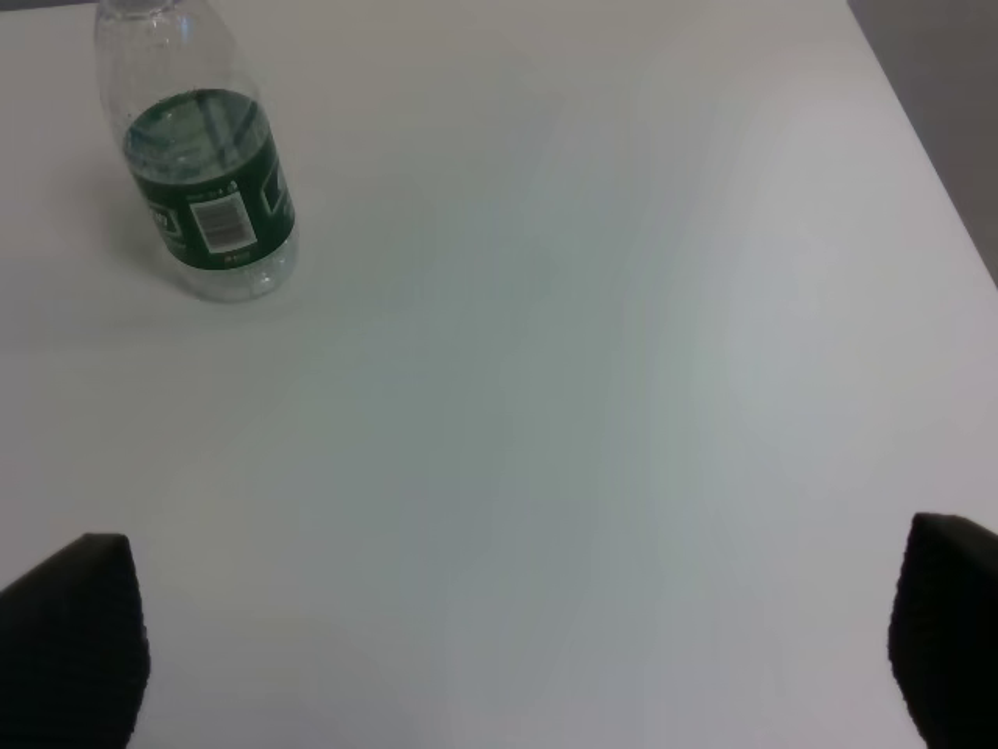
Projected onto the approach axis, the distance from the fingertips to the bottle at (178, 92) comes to 271 mm.
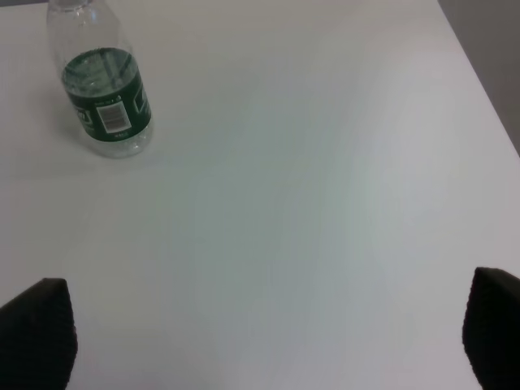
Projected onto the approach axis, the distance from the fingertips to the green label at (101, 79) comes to 276 mm.
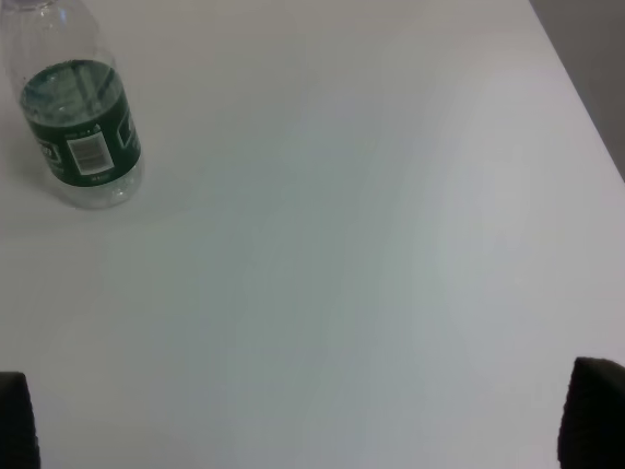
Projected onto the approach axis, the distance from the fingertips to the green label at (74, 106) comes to 276 mm.
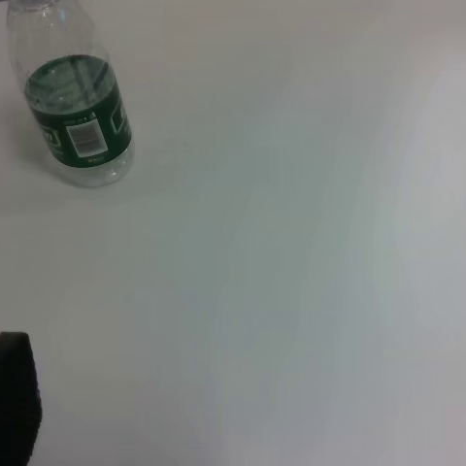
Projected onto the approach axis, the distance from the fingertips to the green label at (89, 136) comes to 289 mm.
